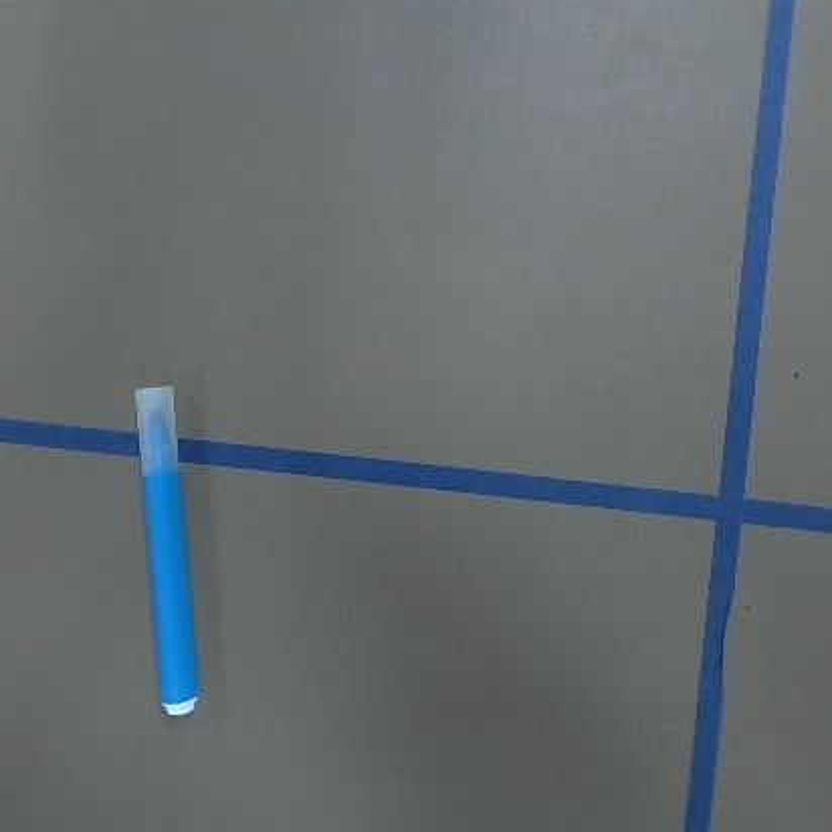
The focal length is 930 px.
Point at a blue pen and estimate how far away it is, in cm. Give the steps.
Location: (158, 439)
Edges: (154, 389), (181, 713)
Apparent size = √((181 - 154)² + (713 - 389)²) = 325 px
Actual size ≈ 13.1 cm
Depth = focal length × actual size / apparent size = 930 × 13.1 / 325 = 37.5 cm
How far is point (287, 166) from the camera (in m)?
0.39
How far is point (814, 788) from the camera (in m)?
0.37
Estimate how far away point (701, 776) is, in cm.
37.7
